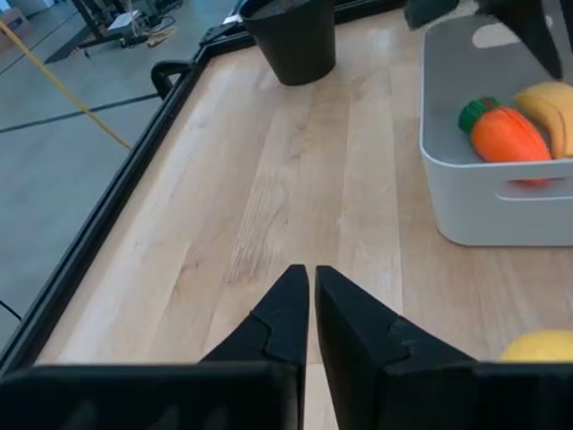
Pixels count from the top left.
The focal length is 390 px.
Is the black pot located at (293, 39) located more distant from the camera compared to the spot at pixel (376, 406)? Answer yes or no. Yes.
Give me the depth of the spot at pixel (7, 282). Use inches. 73.1
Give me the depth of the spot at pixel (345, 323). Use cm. 7.6
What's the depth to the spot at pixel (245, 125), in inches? 19.0
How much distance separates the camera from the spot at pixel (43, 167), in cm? 261.2
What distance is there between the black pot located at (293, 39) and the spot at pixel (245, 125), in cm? 11.4
